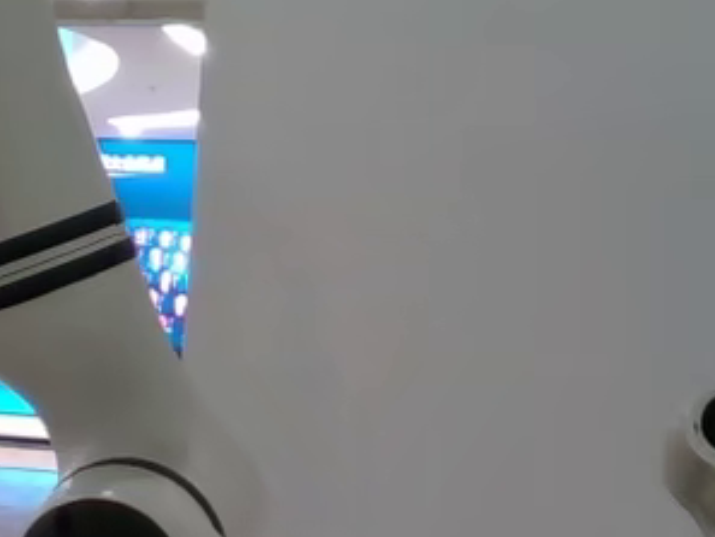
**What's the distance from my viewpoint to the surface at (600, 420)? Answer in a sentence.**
It's 75.6cm away.

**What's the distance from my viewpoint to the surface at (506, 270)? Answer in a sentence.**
It's 77.3cm away.

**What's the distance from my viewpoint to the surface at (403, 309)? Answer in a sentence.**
It's 78.3cm away.

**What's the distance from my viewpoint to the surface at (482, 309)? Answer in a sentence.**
It's 77.4cm away.

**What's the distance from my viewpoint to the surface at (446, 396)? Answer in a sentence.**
It's 77.4cm away.

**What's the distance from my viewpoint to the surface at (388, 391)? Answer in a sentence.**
It's 78.0cm away.

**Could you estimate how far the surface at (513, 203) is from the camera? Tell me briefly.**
Close to 77.6cm.

